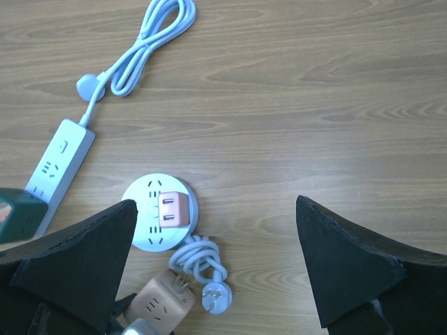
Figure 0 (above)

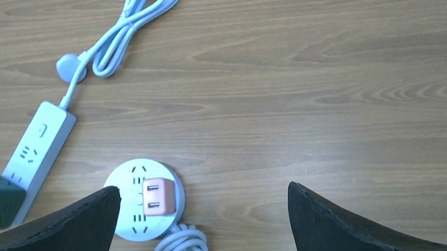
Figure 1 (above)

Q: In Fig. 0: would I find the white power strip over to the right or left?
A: Left
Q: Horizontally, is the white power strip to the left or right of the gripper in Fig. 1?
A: Left
